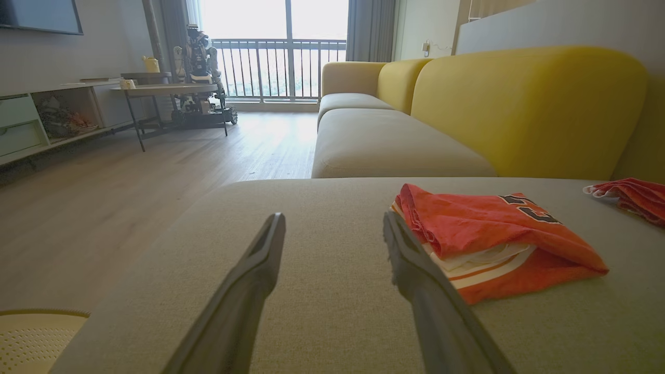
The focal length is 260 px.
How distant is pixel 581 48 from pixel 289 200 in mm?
873

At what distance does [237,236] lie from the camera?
1.228ft

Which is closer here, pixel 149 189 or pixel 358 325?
pixel 358 325

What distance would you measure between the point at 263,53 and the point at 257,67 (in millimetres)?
215

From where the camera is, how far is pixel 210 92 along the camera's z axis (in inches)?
108.78

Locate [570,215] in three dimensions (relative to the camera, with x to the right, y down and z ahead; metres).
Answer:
(0.394, 0.062, 0.400)

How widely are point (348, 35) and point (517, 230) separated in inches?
141.21

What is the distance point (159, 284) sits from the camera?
0.299 m

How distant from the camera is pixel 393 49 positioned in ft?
10.307

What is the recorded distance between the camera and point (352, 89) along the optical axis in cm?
270.1

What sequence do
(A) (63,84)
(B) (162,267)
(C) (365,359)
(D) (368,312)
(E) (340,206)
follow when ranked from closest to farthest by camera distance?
(C) (365,359) < (D) (368,312) < (B) (162,267) < (E) (340,206) < (A) (63,84)

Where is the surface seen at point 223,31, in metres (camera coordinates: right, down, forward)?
(-1.498, -2.043, 3.466)

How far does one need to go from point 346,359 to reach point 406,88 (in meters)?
1.755

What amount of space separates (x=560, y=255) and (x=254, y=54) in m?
4.036

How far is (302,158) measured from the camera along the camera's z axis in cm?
180.1

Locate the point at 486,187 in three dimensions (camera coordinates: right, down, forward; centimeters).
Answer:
(31.0, 1.8, 49.9)

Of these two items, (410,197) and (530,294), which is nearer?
(530,294)

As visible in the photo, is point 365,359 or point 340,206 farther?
point 340,206

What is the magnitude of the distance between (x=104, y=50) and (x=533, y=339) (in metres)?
3.499

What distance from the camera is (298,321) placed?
9.84 inches

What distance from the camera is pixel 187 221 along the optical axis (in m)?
0.437

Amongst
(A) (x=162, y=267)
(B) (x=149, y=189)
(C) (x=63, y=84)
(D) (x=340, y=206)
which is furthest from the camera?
(C) (x=63, y=84)

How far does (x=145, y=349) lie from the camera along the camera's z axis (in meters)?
0.229
